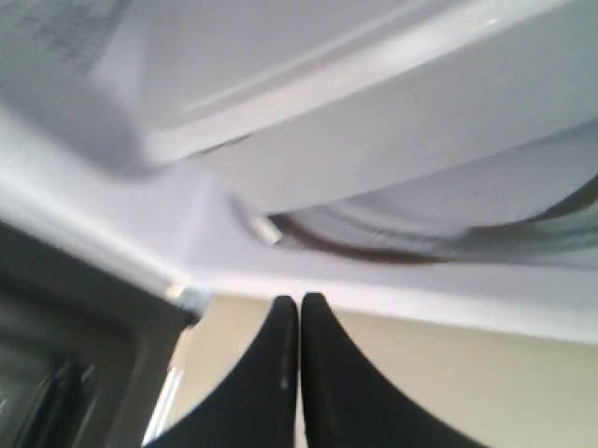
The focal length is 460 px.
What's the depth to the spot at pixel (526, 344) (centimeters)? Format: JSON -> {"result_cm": 18.3}
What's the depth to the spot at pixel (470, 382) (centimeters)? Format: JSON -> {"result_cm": 18.6}
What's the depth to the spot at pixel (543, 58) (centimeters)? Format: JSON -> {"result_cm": 13.8}
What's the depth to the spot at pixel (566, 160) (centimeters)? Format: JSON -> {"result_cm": 16.6}
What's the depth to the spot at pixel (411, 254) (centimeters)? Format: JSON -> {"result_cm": 17.7}
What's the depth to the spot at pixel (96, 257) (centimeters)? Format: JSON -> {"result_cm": 19.2}
